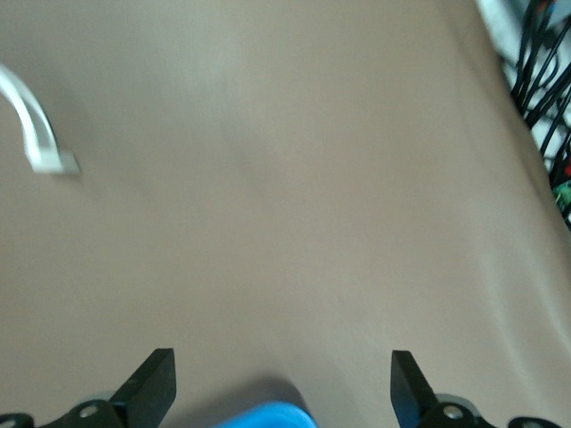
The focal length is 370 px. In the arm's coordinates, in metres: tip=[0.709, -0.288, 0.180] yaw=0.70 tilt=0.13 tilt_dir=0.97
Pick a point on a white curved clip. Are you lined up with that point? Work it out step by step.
White curved clip: at (43, 153)
Going straight down, the gripper lands at: (271, 287)
Offset right in the picture ≈ -0.184 m
Offset up in the picture ≈ 0.121 m
Picture right, in the arm's axes = (cos(yaw), sin(yaw)) = (cos(0.70), sin(0.70)) = (0.765, 0.644)
Picture up, in the arm's axes = (-sin(yaw), cos(yaw)) = (-0.644, 0.765)
Move = offset right · picture right + offset up · picture up = -0.184 · (0.765, 0.644) + 0.121 · (-0.644, 0.765) = (-0.219, -0.026) m
Target = tip + move = (0.709, -0.288) + (-0.219, -0.026) = (0.490, -0.314) m
Distance to move = √((-0.219)² + (-0.026)²) = 0.221 m
Lined up (within 0.02 m)? 0.221 ≥ 0.02, so no
